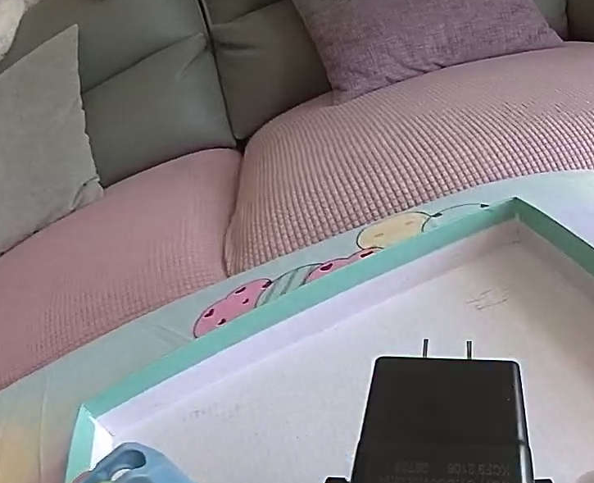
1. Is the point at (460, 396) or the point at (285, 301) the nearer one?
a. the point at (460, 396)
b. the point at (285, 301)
a
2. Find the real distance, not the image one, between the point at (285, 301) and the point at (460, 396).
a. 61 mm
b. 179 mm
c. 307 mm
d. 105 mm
b
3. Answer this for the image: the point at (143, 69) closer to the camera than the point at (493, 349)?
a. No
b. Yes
a
